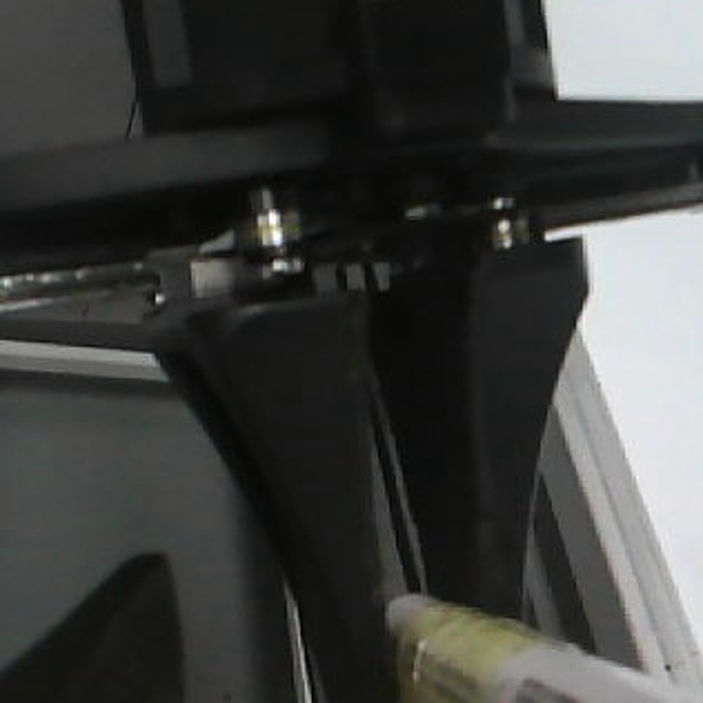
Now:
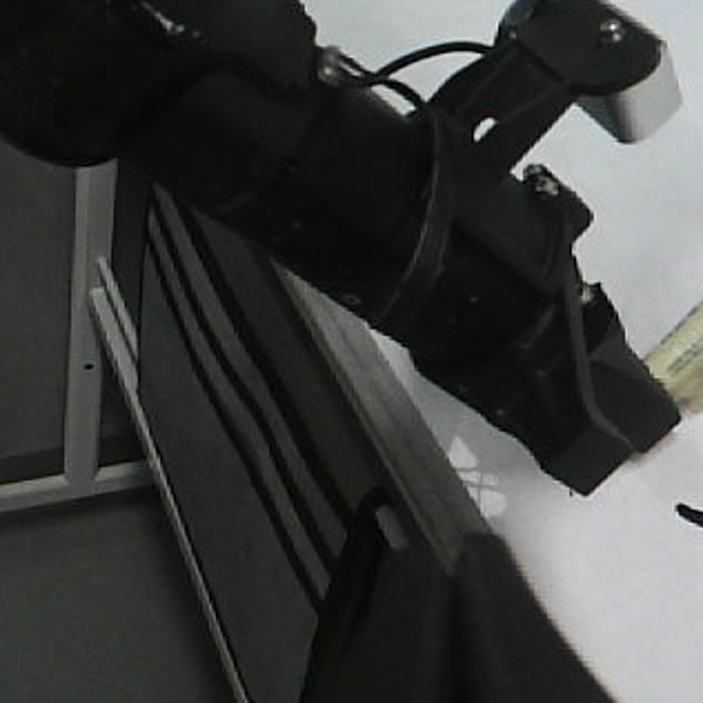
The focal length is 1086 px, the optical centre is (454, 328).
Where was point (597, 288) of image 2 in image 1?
moved
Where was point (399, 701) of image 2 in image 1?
on the gripper
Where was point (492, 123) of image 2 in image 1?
moved
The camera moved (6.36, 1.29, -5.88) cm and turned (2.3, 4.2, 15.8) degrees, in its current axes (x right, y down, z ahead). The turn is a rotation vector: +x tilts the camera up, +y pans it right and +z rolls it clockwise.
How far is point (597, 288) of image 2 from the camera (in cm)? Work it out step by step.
In image 1: it moved, so can't triangulate
Estimated depth ≈ 32.6 cm
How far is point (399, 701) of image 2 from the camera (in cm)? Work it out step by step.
In image 1: it moves with the camera, so can't triangulate
Estimated depth ≈ 8.1 cm
